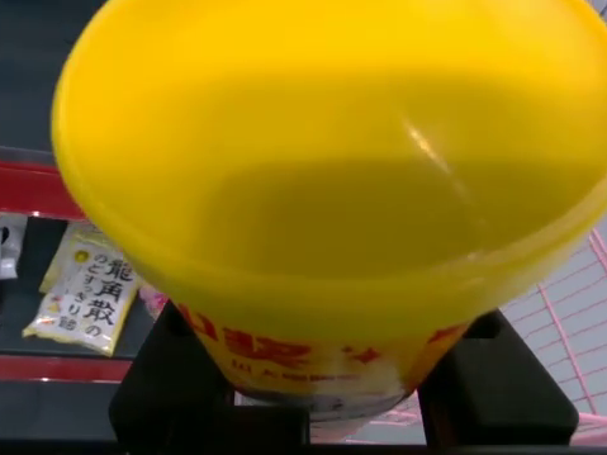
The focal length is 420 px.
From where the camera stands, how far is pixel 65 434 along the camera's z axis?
0.874m

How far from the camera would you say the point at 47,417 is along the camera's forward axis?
0.883 m

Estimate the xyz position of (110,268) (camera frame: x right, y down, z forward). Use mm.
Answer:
(-314, 66, 655)

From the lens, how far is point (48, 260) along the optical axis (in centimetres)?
66.2

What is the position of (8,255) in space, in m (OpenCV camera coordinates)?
(-0.466, 0.044, 0.626)

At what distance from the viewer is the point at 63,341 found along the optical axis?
23.25 inches

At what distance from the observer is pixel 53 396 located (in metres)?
0.903

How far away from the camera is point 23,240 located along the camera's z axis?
67.0 cm

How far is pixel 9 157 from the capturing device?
0.273 m

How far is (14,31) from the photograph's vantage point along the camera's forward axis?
14.13 inches

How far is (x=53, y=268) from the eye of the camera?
2.103 ft
